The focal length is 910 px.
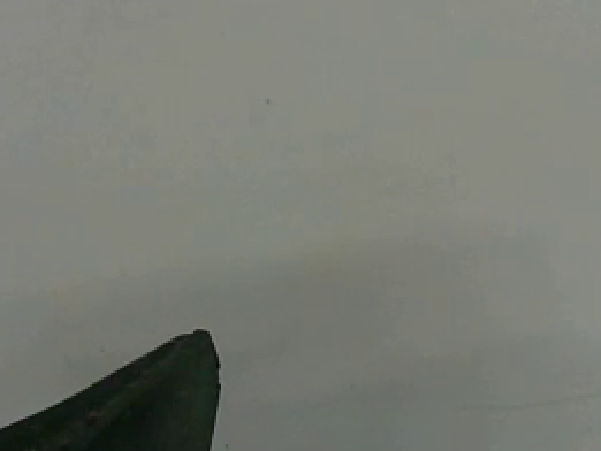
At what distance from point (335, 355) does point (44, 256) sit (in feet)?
0.318

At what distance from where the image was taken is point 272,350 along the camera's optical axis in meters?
0.265

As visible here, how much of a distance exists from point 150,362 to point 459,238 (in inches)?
5.23

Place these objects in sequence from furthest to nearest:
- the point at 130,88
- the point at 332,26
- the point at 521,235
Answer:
the point at 130,88 → the point at 332,26 → the point at 521,235

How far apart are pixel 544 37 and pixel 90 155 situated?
0.141m

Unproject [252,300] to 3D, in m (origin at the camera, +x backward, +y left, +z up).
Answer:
(-0.268, 0.013, -0.022)

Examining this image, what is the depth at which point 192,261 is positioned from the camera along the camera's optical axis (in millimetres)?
275

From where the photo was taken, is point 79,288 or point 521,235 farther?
point 79,288

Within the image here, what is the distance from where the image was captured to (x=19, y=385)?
0.293 m

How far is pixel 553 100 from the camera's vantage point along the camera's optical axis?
9.51 inches

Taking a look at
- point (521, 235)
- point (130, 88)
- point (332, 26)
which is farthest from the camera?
point (130, 88)

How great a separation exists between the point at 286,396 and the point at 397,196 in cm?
6.6

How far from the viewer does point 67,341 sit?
0.288m

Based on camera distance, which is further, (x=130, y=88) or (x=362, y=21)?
(x=130, y=88)

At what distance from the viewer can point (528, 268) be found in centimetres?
24.1

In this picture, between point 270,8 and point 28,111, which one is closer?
point 270,8

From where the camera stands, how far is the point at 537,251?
241 millimetres

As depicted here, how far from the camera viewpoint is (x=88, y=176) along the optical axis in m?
0.289

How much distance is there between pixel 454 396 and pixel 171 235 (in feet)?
0.317

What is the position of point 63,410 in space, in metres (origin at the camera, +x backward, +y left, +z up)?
(-0.113, 0.028, -0.022)

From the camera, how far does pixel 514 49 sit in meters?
0.246

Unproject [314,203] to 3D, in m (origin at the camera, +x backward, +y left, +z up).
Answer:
(-0.264, -0.005, 0.006)

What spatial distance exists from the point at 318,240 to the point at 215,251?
3.2cm
